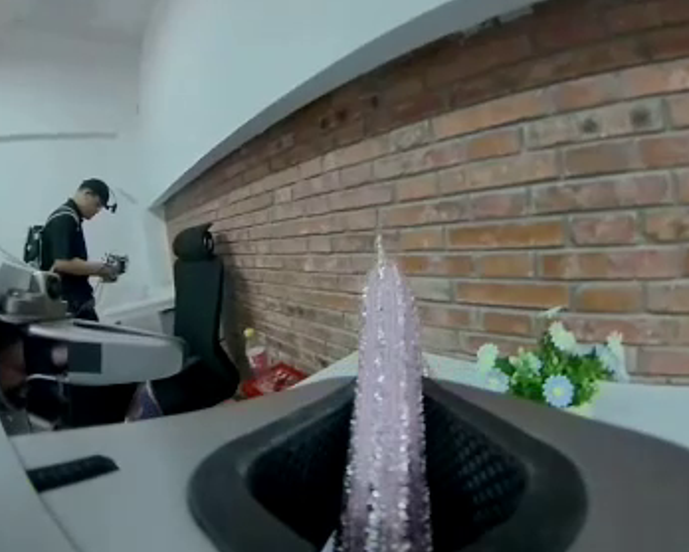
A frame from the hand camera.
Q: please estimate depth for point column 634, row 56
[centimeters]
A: Approximately 25 cm.
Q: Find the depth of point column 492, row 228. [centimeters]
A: Approximately 51 cm.
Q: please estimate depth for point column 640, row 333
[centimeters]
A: Approximately 35 cm.
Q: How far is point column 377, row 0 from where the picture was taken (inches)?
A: Approximately 16 in.
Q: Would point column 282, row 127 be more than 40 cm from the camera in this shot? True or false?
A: True.
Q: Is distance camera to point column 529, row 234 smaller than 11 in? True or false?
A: False.
